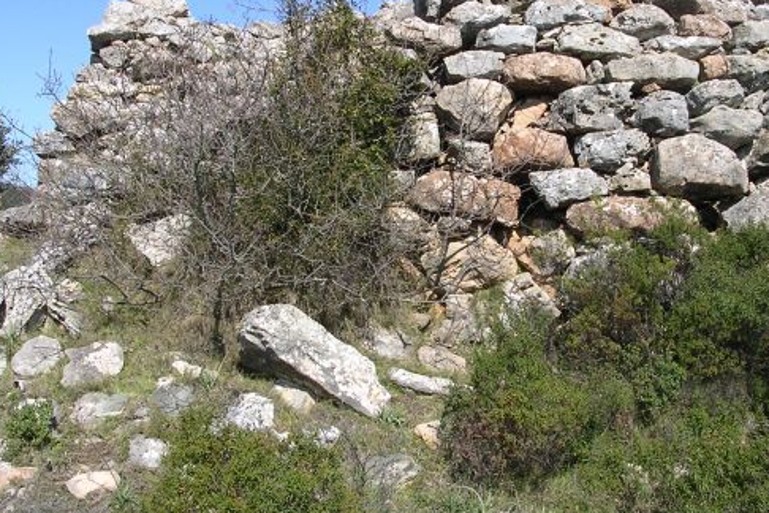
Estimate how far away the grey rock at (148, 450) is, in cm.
679.3
